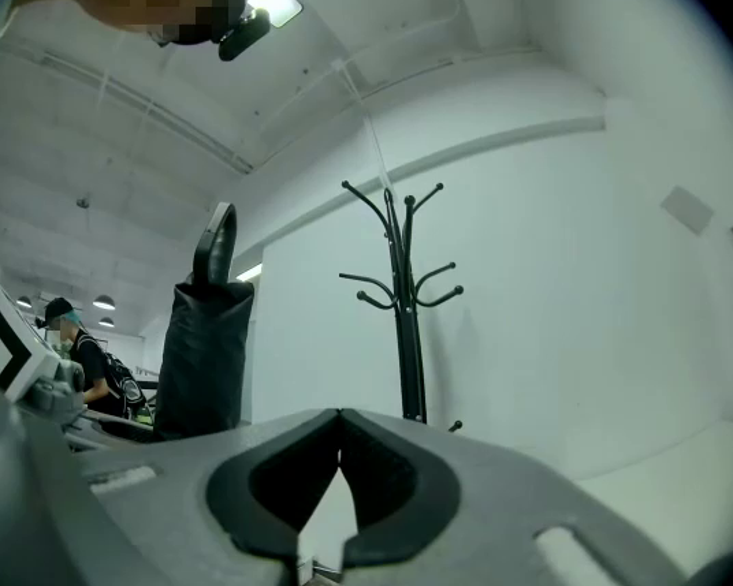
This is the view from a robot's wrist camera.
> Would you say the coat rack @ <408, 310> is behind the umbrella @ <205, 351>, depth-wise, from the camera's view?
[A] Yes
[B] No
A
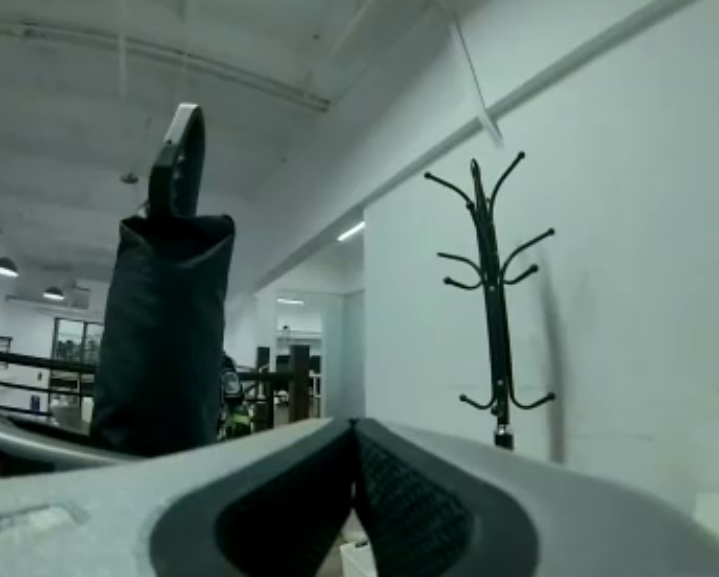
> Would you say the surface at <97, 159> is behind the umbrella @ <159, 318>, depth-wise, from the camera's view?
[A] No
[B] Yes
B
